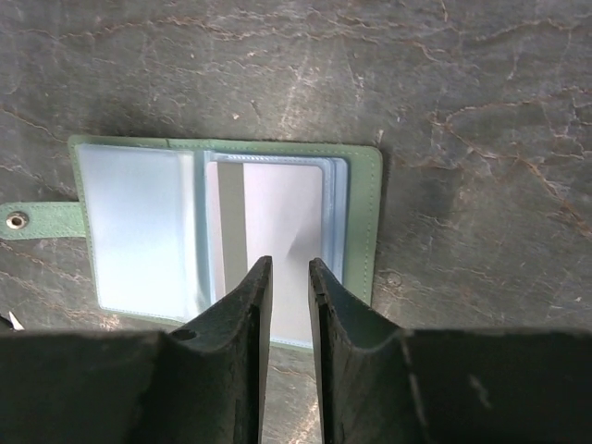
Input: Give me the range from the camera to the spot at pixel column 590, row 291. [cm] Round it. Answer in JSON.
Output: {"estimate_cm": 14}
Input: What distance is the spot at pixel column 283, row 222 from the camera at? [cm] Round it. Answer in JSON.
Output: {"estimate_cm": 16}
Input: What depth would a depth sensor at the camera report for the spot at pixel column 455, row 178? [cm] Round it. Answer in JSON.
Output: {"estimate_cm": 14}
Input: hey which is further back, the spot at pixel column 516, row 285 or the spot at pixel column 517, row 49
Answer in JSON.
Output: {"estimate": "spot at pixel column 516, row 285"}
